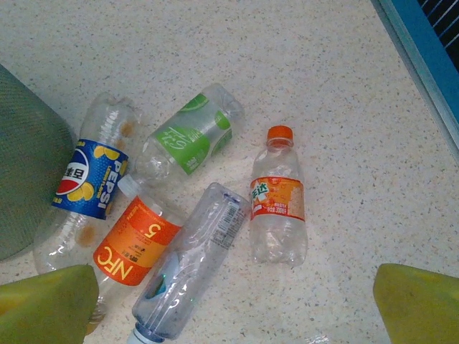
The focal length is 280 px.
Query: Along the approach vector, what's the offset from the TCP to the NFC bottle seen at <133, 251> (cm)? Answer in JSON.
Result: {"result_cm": 13.9}
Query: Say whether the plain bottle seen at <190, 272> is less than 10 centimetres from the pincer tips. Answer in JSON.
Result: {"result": false}
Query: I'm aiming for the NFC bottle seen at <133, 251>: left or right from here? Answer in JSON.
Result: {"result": "left"}
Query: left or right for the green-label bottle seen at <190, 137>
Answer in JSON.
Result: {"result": "left"}
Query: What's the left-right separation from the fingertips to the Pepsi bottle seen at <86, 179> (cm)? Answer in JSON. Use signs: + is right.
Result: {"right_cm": -15.2}
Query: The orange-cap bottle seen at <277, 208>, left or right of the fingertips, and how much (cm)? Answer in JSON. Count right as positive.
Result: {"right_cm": 4.4}
